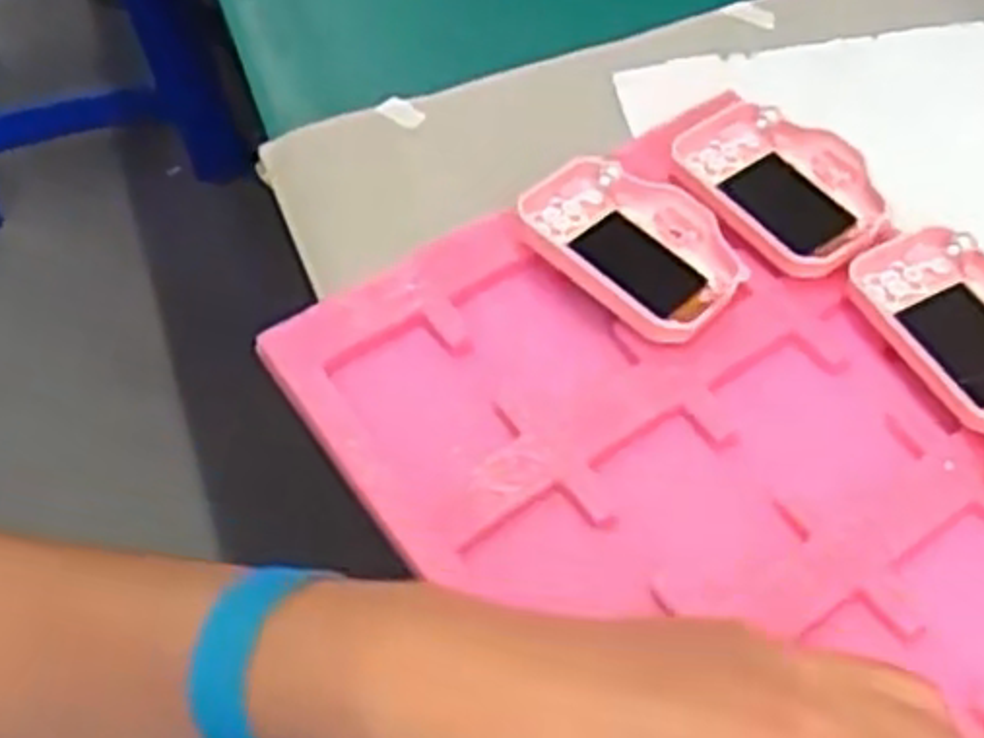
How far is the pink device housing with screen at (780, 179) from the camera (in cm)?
49.3
